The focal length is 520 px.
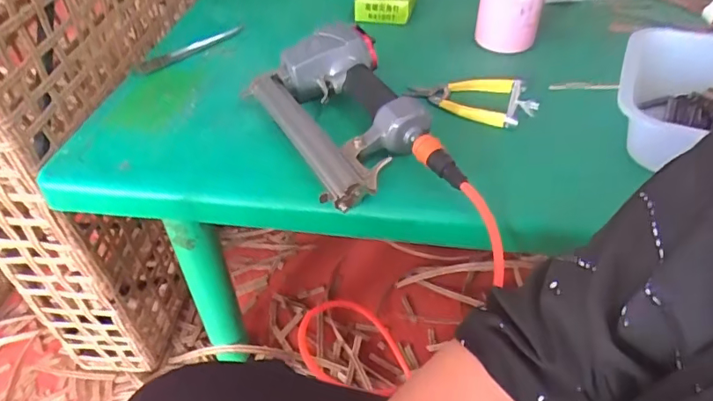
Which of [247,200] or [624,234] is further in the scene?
[247,200]

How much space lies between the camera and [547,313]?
0.242 metres

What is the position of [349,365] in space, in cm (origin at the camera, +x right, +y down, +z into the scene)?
(-1.1, 27.5, 85.9)

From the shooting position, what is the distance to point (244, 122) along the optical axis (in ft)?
1.847

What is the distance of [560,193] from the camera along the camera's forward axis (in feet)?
1.824

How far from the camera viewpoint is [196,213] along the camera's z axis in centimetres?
51.5

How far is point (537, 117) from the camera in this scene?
544mm

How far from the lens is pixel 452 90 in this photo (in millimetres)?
585

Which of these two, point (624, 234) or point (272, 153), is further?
point (272, 153)

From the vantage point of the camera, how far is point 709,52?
57.2cm

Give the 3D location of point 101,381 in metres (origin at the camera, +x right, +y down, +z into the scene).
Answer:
(-0.422, 0.299, 0.855)

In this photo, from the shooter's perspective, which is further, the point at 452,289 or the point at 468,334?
the point at 452,289

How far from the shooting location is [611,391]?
21.3 centimetres

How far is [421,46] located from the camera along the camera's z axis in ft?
2.622

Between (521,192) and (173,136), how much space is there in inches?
14.88

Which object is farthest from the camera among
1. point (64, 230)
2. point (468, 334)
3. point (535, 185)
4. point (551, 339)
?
point (64, 230)

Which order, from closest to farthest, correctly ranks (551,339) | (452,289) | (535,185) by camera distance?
(551,339)
(535,185)
(452,289)

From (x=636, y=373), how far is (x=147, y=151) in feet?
1.615

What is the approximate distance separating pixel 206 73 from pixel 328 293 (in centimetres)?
47.8

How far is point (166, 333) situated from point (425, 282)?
0.472 metres

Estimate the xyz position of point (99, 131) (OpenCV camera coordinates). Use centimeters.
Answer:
(-28.4, -7.6, 56.9)

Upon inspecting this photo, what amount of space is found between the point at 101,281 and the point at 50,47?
308 millimetres

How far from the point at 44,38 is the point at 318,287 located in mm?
622
